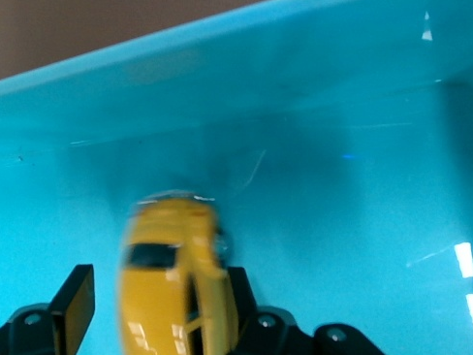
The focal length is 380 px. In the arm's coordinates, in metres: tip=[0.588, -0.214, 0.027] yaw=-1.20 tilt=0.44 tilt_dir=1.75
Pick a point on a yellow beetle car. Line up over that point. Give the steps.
Yellow beetle car: at (178, 316)
Spot straight below the gripper: (161, 285)
Gap right in the picture ≈ 0.020 m
Gap up in the picture ≈ 0.002 m
Picture right, in the arm's axes = (cos(yaw), sin(yaw)) = (cos(-1.20), sin(-1.20)) = (0.362, -0.932)
Picture up, in the arm's axes = (-sin(yaw), cos(yaw)) = (0.932, 0.362)
Move = gap right · picture right + gap up · picture up = 0.020 · (0.362, -0.932) + 0.002 · (0.932, 0.362) = (0.009, -0.018) m
Goal = tip + move = (0.588, -0.214) + (0.009, -0.018) = (0.597, -0.232) m
Distance to move = √(0.009² + (-0.018)²) = 0.02012 m
Lined up already (within 0.02 m)? 0.02012 ≥ 0.02, so no
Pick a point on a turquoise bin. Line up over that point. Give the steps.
Turquoise bin: at (327, 109)
Spot straight below the gripper: (161, 285)
Gap right in the picture ≈ 0.065 m
Gap up in the picture ≈ 0.077 m
Picture right, in the arm's axes = (cos(yaw), sin(yaw)) = (cos(-1.20), sin(-1.20)) = (0.362, -0.932)
Picture up, in the arm's axes = (-sin(yaw), cos(yaw)) = (0.932, 0.362)
Move = gap right · picture right + gap up · picture up = 0.065 · (0.362, -0.932) + 0.077 · (0.932, 0.362) = (0.095, -0.033) m
Goal = tip + move = (0.588, -0.214) + (0.095, -0.033) = (0.683, -0.247) m
Distance to move = √(0.095² + (-0.033)²) = 0.101 m
Lined up already (within 0.02 m)? 0.101 ≥ 0.02, so no
